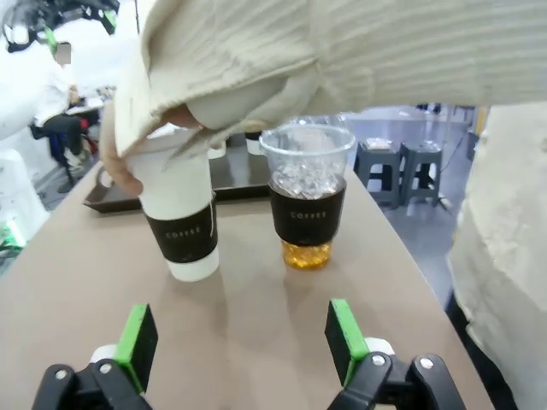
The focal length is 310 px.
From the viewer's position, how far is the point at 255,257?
0.37 metres

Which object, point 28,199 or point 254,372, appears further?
point 28,199

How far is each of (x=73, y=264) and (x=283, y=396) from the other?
1.104 ft

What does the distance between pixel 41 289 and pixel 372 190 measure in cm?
216.7

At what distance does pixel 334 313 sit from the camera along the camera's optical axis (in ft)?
0.37

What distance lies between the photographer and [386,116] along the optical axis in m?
4.16

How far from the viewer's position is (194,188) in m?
0.28

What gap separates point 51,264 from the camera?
1.213 feet

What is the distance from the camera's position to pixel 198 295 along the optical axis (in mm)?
320

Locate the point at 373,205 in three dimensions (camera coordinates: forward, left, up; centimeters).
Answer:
(45.7, -15.1, 1.1)

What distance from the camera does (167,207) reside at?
0.910ft

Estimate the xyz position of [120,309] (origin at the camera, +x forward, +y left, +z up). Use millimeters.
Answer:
(301, 168, -107)

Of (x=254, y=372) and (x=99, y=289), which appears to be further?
(x=99, y=289)

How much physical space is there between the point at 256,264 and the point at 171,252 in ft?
0.33

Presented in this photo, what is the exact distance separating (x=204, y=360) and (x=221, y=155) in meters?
0.48

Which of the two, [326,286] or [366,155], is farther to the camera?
[366,155]

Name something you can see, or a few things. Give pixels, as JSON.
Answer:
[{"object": "clear dome-lidded iced coffee", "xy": [306, 203]}]

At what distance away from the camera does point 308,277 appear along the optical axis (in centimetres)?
33.7
